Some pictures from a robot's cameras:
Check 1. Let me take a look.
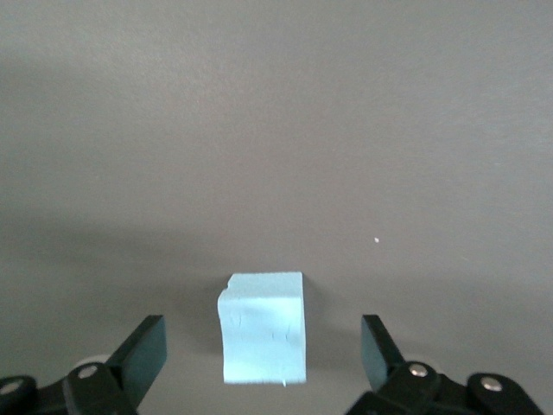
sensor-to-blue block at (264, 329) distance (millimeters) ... 232
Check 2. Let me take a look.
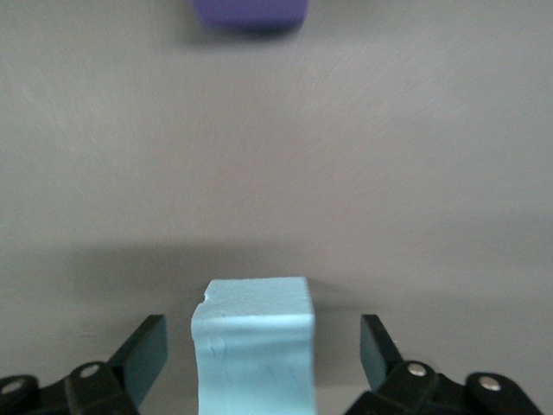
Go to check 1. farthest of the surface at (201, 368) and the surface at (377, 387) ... surface at (201, 368)
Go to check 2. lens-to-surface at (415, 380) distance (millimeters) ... 100
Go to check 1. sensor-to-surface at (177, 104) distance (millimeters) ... 276
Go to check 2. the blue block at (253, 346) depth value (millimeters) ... 153
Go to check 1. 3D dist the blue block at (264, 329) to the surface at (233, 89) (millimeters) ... 187
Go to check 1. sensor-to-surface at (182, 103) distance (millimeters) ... 275
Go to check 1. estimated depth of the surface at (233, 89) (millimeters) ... 272
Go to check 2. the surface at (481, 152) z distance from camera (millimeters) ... 208
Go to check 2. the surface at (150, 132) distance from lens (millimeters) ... 201
